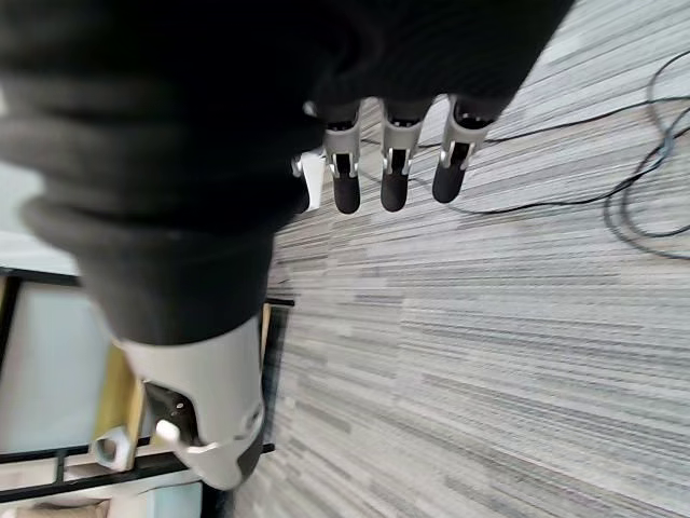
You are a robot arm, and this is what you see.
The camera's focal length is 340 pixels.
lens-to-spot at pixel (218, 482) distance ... 9.1 cm
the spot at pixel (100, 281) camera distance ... 5.3 cm
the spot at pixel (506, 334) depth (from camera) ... 67.7 cm
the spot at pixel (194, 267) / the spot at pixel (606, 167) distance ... 75.6 cm
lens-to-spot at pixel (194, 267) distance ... 5.1 cm
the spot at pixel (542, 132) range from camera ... 68.1 cm
